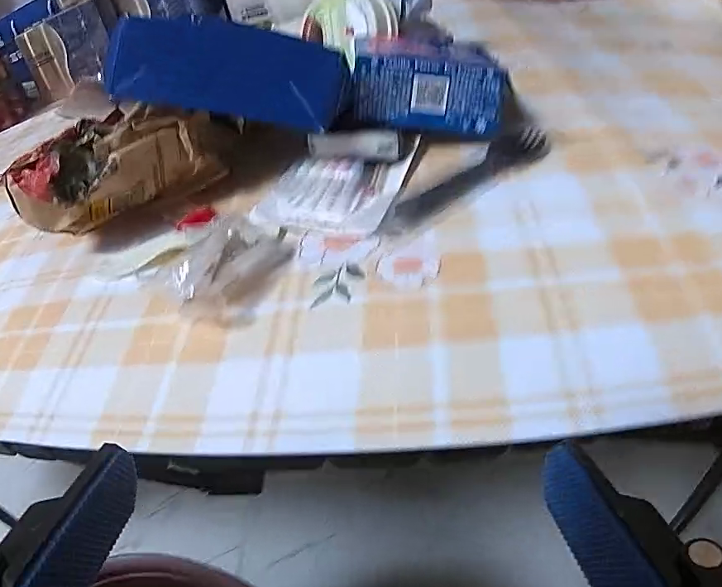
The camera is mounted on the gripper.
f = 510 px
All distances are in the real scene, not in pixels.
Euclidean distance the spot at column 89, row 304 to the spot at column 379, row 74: 7.8 in
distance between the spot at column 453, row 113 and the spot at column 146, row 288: 7.4 in
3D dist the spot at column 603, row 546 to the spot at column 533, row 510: 23.5 in
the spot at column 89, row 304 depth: 9.5 in
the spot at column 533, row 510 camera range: 23.5 in
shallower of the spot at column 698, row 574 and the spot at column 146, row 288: the spot at column 698, row 574
